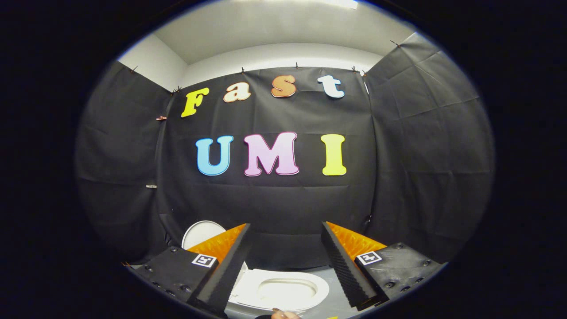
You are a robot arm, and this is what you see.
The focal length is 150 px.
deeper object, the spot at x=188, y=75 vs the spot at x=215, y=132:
the spot at x=188, y=75
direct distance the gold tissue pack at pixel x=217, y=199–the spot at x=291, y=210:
not in frame
